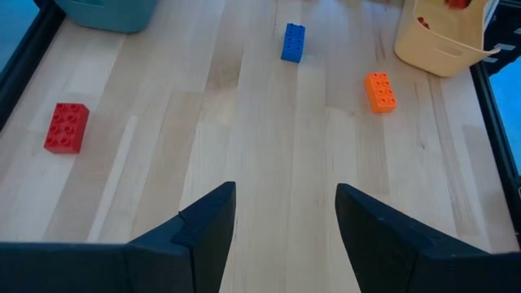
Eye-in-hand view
### Tell me the horizontal and vertical moves to align the end effector with the blue block at [295, 31]. [centimeters]
right 4.5, up 9.2

### How far off is the red block at [63, 138] from whoever took this picture? [centimeters] Digits only.
32.3

### How far ahead of the fingertips is the blue block at [295, 31], measured along the gripper's pointing direction? [centimeters] Digits only.
39.4

### What's the distance to the orange brick from the camera position? [centimeters] Digits only.
41.4

